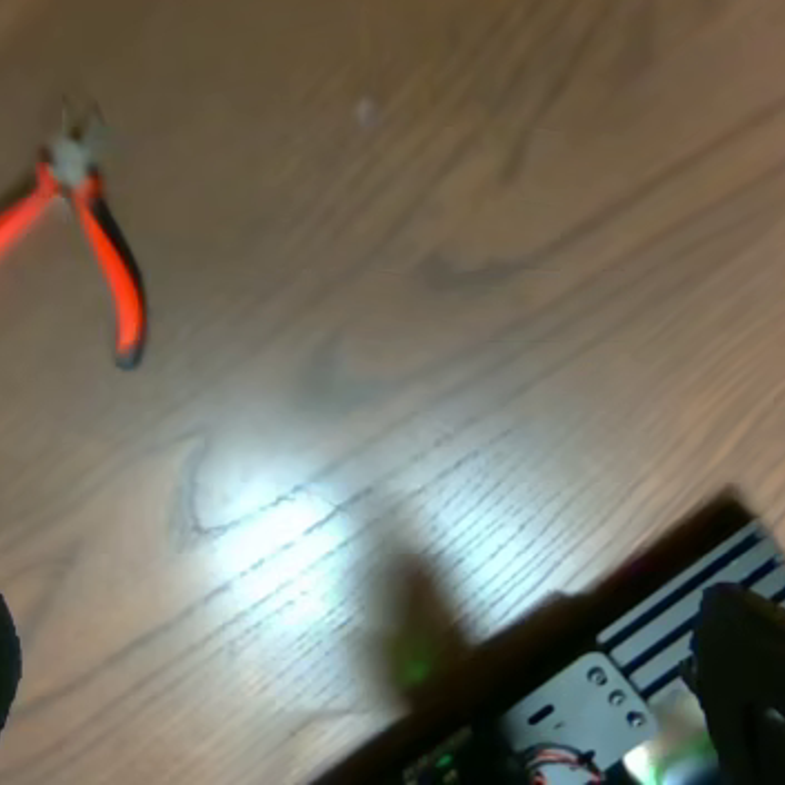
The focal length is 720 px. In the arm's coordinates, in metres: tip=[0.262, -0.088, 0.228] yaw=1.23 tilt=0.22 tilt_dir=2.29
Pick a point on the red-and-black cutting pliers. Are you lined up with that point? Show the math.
Red-and-black cutting pliers: pixel (67, 174)
Where the gripper would land: (284, 335)
Offset right in the image ≈ -0.090 m
Offset up in the image ≈ 0.070 m
Image right, in the arm's axes = (cos(yaw), sin(yaw)) = (cos(1.23), sin(1.23)) = (0.334, 0.942)
Image up, in the arm's axes = (-sin(yaw), cos(yaw)) = (-0.942, 0.334)
Move = offset right * image right + offset up * image up = -0.090 * (0.334, 0.942) + 0.070 * (-0.942, 0.334) = (-0.096, -0.061) m
Target = tip + move = (0.262, -0.088) + (-0.096, -0.061) = (0.166, -0.149) m
Length of the move = sqrt((-0.096)^2 + (-0.061)^2) = 0.114 m
Lined up (within 0.02 m)? 0.114 >= 0.02, so no
